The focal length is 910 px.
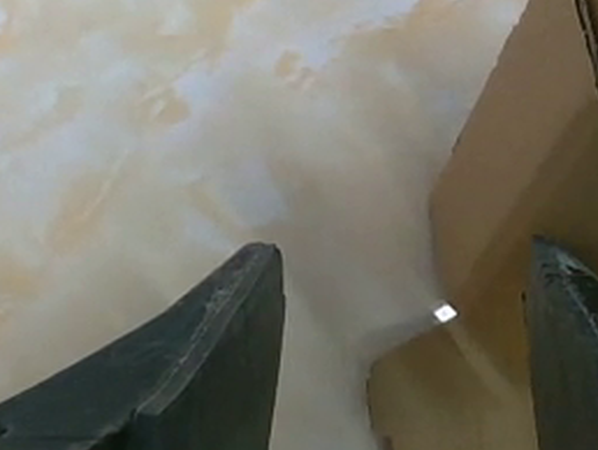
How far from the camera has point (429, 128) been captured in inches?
7.97

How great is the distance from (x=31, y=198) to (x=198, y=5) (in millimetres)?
55

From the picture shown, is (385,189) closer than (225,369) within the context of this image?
No

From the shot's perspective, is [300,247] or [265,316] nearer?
[265,316]

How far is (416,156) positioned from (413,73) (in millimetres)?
20

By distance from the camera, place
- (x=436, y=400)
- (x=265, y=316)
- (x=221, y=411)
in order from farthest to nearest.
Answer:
(x=436, y=400), (x=265, y=316), (x=221, y=411)

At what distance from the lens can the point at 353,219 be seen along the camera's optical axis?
0.195 meters

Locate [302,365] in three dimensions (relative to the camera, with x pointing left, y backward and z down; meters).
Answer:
(-0.001, -0.187, 0.028)

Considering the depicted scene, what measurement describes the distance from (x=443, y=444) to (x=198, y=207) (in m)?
0.070

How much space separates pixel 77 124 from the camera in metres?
0.192

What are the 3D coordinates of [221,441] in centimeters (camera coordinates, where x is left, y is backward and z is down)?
(0.8, -10.6, 2.4)

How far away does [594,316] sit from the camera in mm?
105

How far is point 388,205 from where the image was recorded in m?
0.197

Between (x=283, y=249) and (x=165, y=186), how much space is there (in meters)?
0.028

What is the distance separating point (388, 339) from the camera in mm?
190

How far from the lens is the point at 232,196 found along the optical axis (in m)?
0.193

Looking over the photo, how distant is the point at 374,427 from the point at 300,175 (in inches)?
2.14

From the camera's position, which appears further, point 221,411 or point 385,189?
point 385,189

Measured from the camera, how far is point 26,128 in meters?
0.190

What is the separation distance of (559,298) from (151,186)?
0.100 m

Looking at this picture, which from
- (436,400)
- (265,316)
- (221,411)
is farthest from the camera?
(436,400)

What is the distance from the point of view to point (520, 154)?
146 mm

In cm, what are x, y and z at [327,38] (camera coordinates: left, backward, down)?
(-0.7, -20.4, -4.3)
